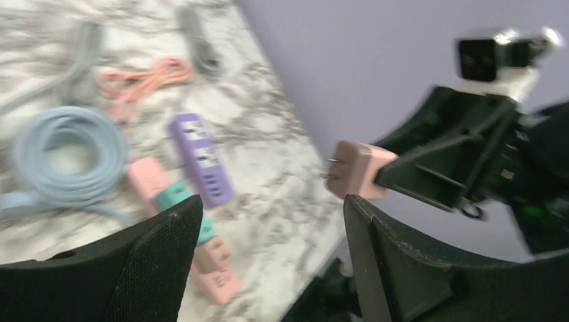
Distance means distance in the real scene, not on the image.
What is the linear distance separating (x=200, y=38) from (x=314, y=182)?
413 mm

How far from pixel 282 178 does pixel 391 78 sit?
356 mm

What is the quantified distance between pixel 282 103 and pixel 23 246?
591 mm

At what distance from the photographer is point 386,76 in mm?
700

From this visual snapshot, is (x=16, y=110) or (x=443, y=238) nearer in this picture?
(x=16, y=110)

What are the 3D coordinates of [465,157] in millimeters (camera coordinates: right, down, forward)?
(148, -6, 239)

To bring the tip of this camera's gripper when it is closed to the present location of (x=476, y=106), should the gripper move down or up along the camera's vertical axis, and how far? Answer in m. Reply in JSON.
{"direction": "up", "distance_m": 0.067}

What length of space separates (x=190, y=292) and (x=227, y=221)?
0.127 m

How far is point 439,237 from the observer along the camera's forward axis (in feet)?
2.442

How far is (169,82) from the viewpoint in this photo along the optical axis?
497 millimetres

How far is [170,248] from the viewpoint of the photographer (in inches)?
4.16

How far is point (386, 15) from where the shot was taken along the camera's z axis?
662 mm

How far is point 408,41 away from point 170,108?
53.3 centimetres

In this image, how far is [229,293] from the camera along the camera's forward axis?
408 millimetres

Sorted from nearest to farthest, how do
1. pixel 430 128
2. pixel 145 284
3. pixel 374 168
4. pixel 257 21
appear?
1. pixel 145 284
2. pixel 374 168
3. pixel 430 128
4. pixel 257 21

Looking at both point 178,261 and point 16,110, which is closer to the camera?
point 178,261

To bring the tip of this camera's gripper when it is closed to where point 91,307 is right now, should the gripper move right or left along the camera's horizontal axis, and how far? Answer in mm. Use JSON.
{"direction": "left", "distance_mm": 36}

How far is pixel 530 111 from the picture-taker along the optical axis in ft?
1.913

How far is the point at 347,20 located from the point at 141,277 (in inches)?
29.80

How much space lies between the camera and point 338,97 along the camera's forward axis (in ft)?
2.539

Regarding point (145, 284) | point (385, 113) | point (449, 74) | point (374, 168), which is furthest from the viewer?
point (385, 113)

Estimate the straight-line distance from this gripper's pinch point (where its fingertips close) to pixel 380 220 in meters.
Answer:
0.060

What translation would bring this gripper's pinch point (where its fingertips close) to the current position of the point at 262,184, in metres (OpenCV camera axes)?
(-0.042, 0.021, 0.441)

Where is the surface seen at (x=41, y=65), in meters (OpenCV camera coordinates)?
(-0.318, -0.128, 0.372)

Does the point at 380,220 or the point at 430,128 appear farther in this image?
the point at 430,128

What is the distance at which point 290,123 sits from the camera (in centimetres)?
75.5

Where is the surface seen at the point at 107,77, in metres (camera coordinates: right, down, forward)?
(-0.261, -0.127, 0.419)
